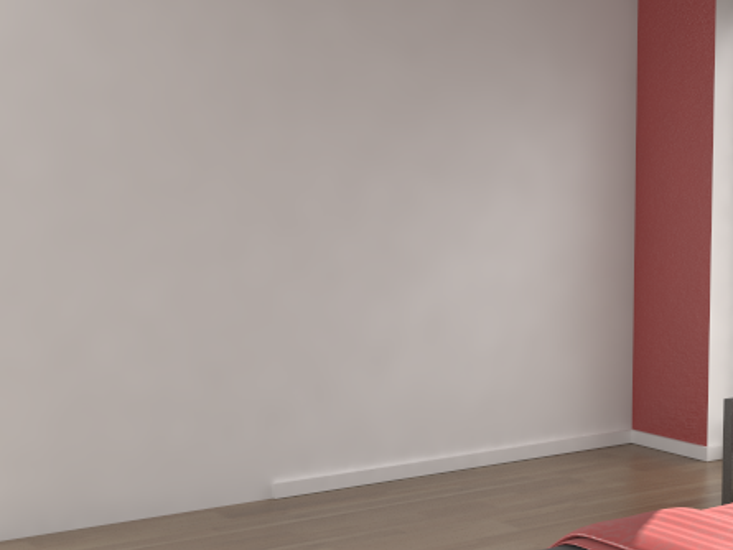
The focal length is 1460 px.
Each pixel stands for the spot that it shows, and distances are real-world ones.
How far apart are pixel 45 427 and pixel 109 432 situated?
0.24 meters

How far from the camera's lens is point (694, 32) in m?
6.33

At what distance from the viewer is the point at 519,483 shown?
6.01 metres

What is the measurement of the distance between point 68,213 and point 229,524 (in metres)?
1.27

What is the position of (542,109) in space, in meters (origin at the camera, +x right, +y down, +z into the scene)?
(0.77, -0.73, 6.39)

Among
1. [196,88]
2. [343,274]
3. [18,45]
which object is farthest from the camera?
[343,274]

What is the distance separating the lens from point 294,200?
5767 mm

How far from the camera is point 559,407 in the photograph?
21.5 feet

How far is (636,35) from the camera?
6.64 m

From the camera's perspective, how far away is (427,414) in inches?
243

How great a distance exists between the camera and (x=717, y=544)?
12.3ft

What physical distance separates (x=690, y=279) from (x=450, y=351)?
1.15 metres

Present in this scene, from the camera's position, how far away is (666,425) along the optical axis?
6600 millimetres

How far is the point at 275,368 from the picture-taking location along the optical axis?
228 inches

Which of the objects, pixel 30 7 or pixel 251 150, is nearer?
pixel 30 7

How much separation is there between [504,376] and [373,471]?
769 mm

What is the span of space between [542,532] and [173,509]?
141 cm

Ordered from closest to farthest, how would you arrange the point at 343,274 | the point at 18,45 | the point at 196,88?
the point at 18,45, the point at 196,88, the point at 343,274

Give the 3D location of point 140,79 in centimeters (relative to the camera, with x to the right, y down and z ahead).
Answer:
(-81, -71, 540)

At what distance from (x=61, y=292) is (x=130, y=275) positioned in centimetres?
26

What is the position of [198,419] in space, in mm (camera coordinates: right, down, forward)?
(-634, 548, 5622)

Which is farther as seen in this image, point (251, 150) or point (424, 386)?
point (424, 386)
